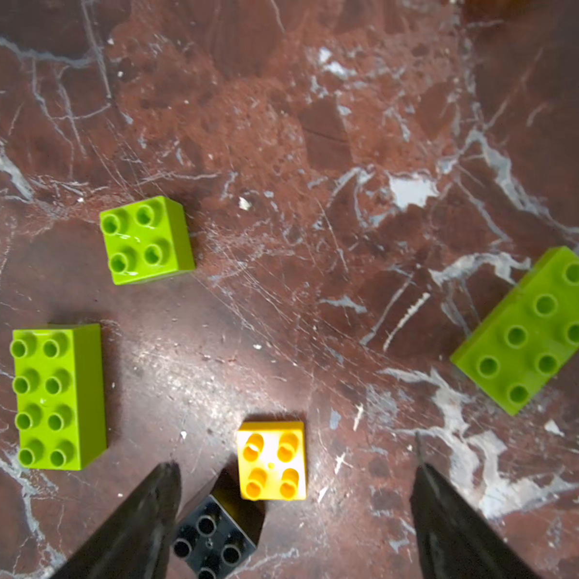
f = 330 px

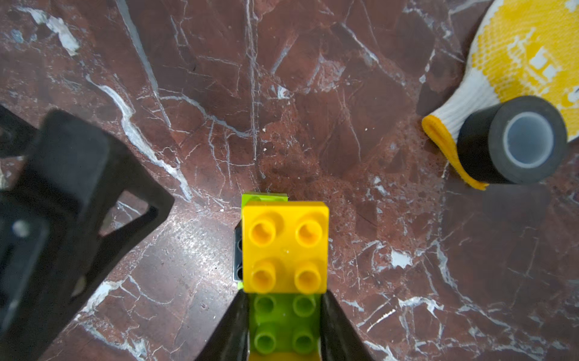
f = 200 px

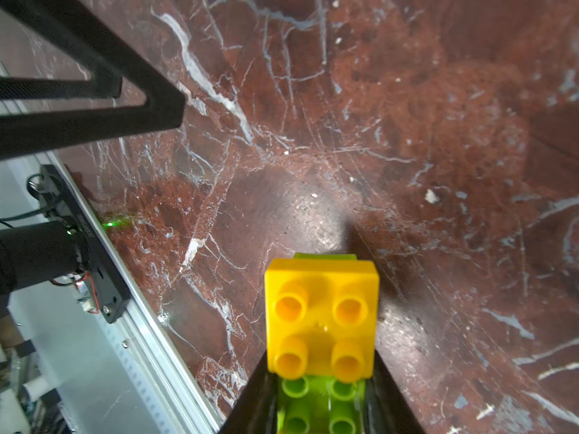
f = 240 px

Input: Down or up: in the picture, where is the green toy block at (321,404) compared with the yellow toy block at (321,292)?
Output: down
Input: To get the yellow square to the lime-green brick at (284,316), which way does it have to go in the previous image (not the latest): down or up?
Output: down
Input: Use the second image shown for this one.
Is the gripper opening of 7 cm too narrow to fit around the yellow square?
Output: no
